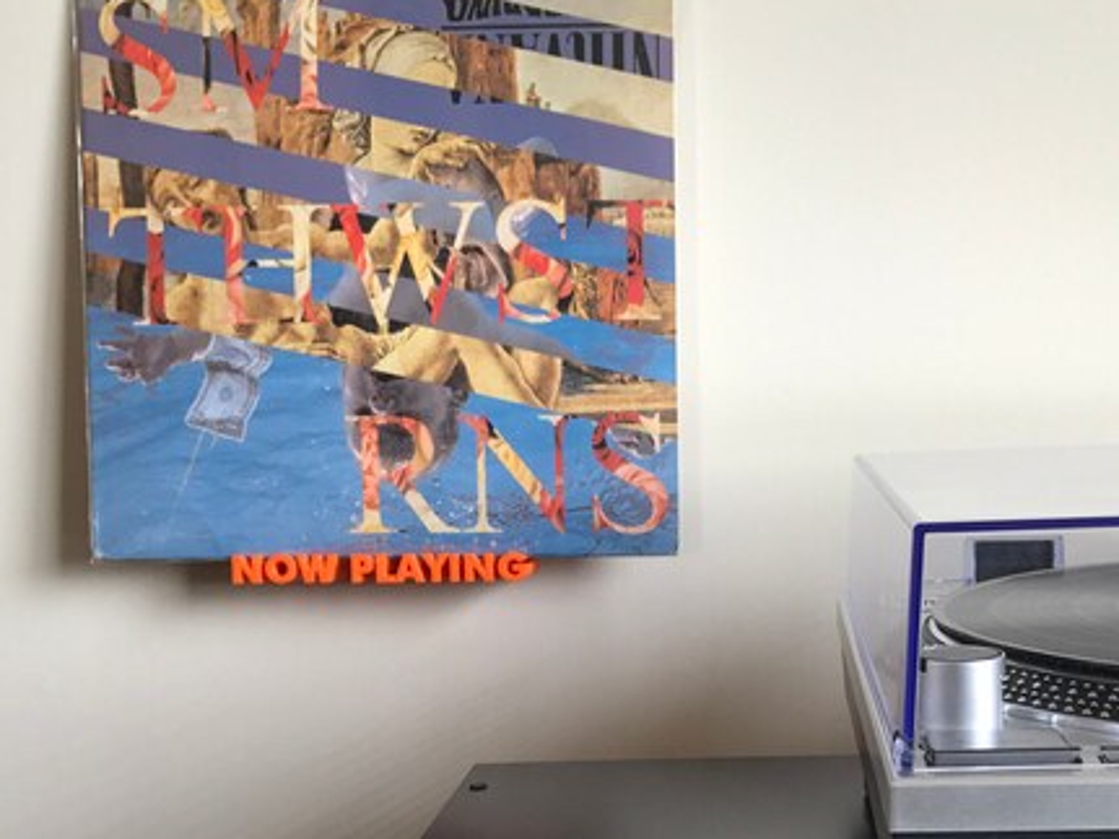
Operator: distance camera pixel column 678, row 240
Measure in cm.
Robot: 128.1 centimeters.
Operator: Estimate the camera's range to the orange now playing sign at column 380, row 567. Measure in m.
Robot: 1.286 meters.
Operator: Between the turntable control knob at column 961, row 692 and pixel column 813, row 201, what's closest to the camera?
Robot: The turntable control knob at column 961, row 692.
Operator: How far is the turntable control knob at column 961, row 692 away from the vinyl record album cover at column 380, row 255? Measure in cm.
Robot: 47.6 centimeters.
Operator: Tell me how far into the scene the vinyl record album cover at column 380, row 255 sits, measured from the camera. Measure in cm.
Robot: 127.2 centimeters.
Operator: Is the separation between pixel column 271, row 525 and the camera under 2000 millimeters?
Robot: Yes.
